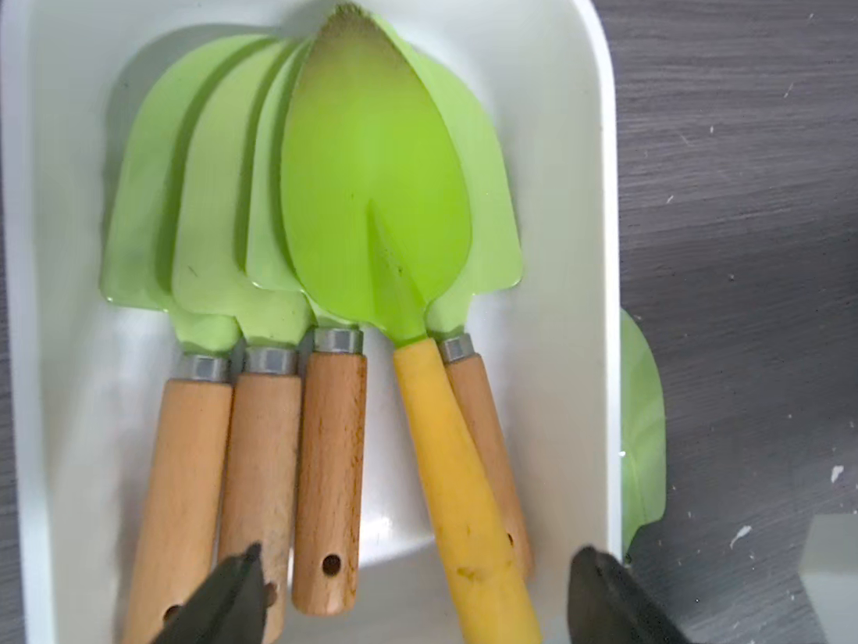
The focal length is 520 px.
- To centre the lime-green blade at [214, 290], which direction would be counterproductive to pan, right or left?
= right
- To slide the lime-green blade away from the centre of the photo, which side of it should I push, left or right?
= right
